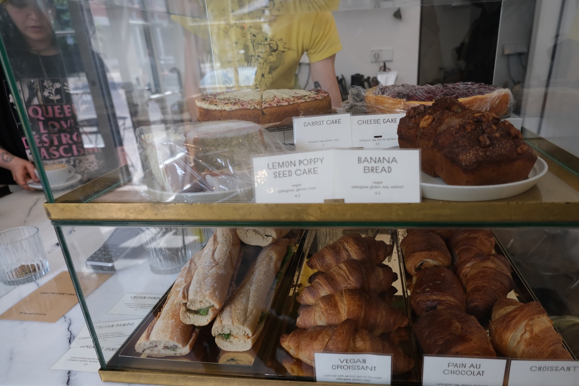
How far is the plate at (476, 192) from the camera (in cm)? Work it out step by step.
Endpoints: (421, 187), (547, 171)
Actual size ~ 15.4 cm
Size in pixels = sqrt((547 - 421)**2 + (187 - 171)**2) = 127 px
Focal length ~ 410 px
Distance = focal length * actual size / size in pixels = 410 * 15.4 / 127 = 49.7 cm
